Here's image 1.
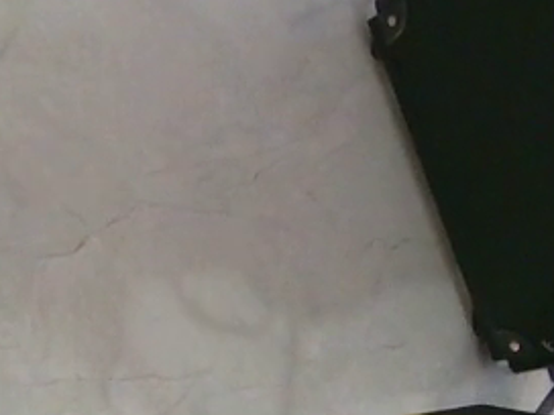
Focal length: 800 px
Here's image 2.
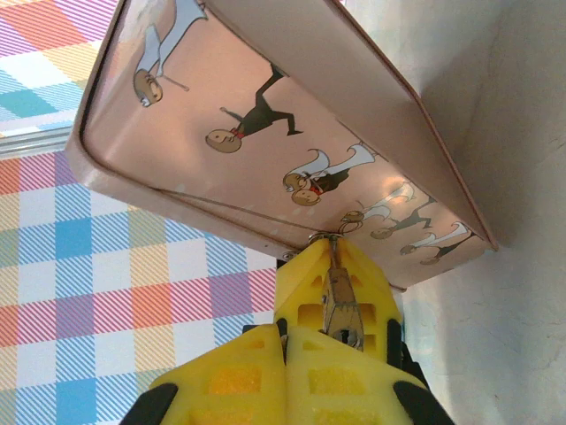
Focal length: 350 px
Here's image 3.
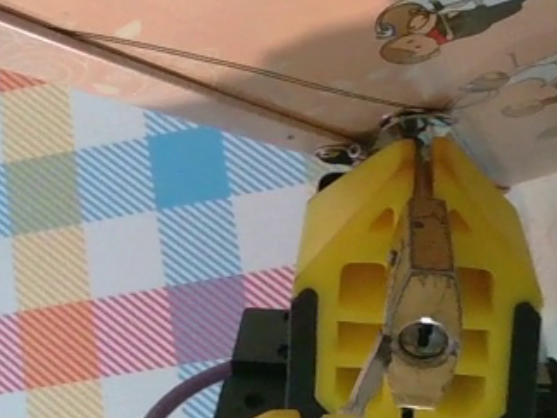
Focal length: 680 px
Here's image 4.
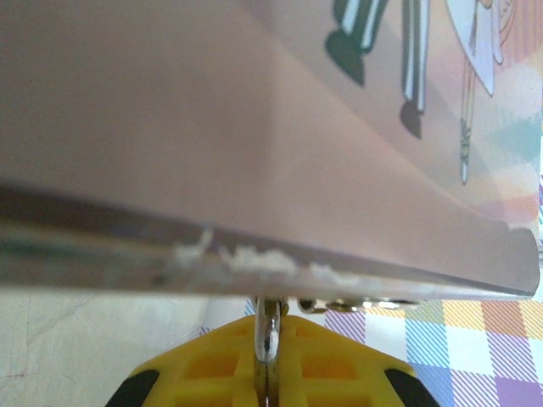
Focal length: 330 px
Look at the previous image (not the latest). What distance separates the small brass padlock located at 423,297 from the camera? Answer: roughly 115 millimetres
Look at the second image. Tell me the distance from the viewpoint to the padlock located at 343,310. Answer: roughly 118 millimetres
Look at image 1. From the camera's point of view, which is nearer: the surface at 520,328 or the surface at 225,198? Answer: the surface at 225,198
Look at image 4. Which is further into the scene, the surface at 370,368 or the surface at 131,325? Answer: the surface at 131,325
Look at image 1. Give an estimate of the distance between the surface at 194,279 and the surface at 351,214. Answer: roughly 163 millimetres
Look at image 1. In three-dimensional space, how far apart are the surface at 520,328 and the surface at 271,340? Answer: roughly 242 millimetres
